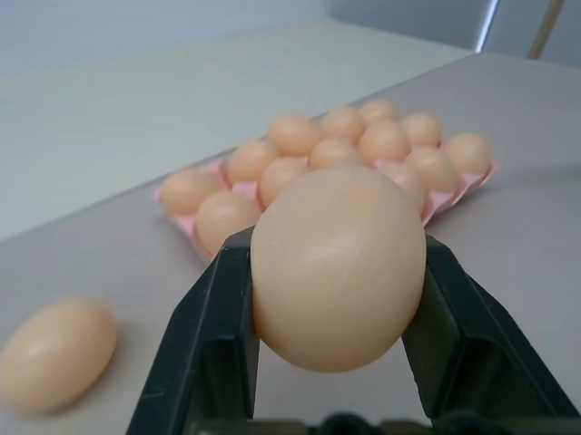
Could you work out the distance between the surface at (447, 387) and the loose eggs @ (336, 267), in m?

0.030

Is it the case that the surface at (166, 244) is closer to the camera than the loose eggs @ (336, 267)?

no

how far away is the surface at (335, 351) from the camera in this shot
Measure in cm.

6.8

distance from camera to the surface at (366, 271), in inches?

2.6

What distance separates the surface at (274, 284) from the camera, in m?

0.069

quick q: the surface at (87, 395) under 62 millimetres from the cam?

no

